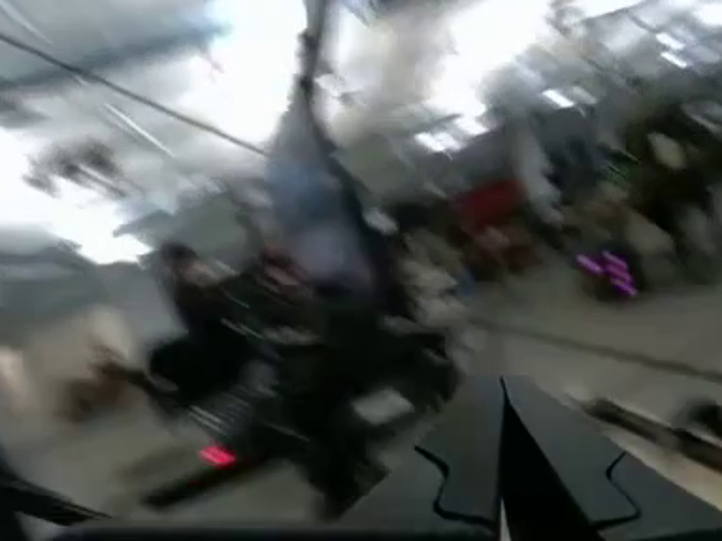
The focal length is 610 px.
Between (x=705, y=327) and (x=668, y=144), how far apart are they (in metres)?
1.78

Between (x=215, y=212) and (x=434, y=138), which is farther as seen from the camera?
(x=434, y=138)

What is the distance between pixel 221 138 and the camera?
4.81 m

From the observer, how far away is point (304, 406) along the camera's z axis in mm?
740

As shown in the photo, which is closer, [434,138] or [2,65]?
[2,65]

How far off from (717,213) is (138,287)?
186.18 inches

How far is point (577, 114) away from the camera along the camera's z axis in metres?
5.19

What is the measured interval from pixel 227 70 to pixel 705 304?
3920 millimetres

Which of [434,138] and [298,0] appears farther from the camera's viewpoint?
[434,138]

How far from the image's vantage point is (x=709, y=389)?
2.81 meters

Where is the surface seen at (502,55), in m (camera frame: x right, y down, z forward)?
(1.200, -1.812, 5.126)

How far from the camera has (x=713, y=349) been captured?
3257 millimetres

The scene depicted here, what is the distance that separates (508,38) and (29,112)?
3658 mm

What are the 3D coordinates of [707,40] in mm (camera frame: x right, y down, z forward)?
(2979, -1989, 4976)

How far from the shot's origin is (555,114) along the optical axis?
5.20 m

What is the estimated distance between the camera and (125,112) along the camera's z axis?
4735mm

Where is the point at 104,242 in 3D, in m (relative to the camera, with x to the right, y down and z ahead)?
(-1.846, -0.199, 4.777)

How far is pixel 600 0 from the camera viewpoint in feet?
16.62

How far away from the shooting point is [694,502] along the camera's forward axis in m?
0.06

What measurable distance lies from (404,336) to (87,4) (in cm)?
467.9

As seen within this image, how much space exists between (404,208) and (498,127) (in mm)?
1070
